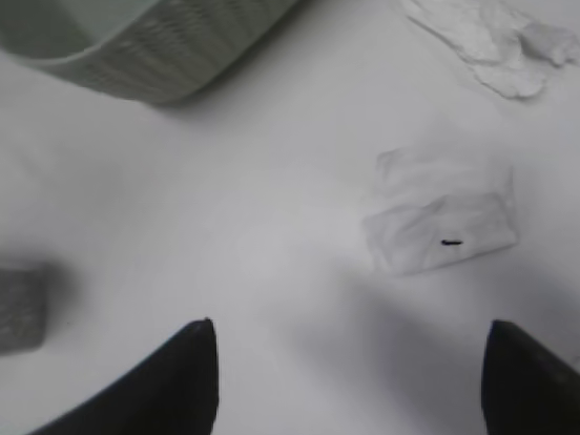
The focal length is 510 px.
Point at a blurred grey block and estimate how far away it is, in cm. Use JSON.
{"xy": [20, 307], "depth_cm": 22.9}
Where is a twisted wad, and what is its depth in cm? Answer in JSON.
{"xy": [492, 40], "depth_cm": 24.0}
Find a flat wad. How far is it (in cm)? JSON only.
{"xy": [441, 212], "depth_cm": 23.4}
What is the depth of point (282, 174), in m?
0.242
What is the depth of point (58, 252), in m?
0.237
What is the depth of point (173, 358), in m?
0.098
